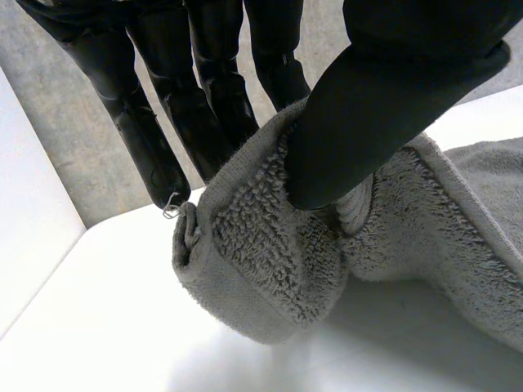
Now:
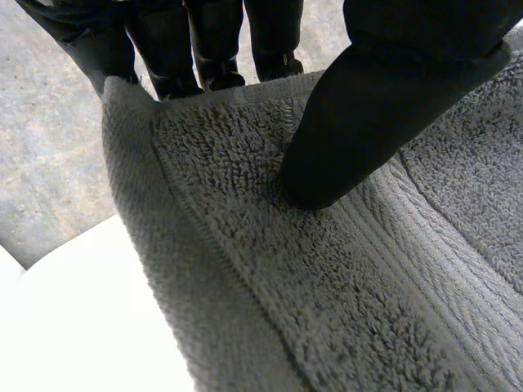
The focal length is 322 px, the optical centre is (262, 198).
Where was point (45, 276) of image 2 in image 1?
[105, 235]
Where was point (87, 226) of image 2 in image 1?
[135, 206]
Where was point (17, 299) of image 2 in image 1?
[85, 247]
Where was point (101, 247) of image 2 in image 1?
[150, 223]
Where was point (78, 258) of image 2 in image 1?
[131, 228]
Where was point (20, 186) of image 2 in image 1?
[97, 166]
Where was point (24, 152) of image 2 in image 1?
[107, 143]
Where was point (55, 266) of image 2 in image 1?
[112, 230]
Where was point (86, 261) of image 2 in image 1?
[138, 231]
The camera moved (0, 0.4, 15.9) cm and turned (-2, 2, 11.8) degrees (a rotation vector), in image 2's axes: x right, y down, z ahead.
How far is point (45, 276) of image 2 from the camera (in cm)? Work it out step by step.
Same point in image 1: (105, 235)
Lens distortion: small
With the camera's turn undone = (105, 235) rotated by (2, -2, -11.8) degrees = (102, 257)
Disparity in x = 102 - 45 = 57 px
Pixels from centre = 102 - 262 = -160 px
Depth = (focal length * move right - pixels from centre * move ahead) / disparity = (322 * 0 - (-160) * 15.9) / 57 = (0 - (-2544)) / 57 = 2544 / 57 = 44.6 cm
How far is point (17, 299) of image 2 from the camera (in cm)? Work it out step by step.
Same point in image 1: (85, 247)
Lens distortion: small
With the camera's turn undone = (85, 247) rotated by (2, -2, -11.8) degrees = (84, 273)
Disparity in x = 84 - 17 = 67 px
Pixels from centre = 84 - 262 = -178 px
Depth = (focal length * move right - pixels from centre * move ahead) / disparity = (322 * 0 - (-178) * 15.9) / 67 = (0 - (-2830.2)) / 67 = 2830.2 / 67 = 42.2 cm
